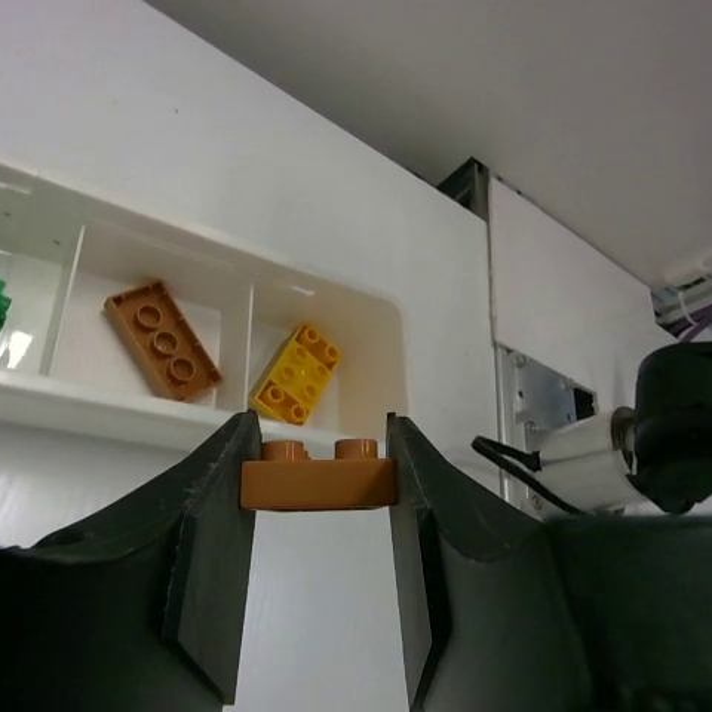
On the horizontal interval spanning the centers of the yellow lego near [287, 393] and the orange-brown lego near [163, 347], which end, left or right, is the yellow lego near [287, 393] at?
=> right
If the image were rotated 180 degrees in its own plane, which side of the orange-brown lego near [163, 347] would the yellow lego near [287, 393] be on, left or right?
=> left
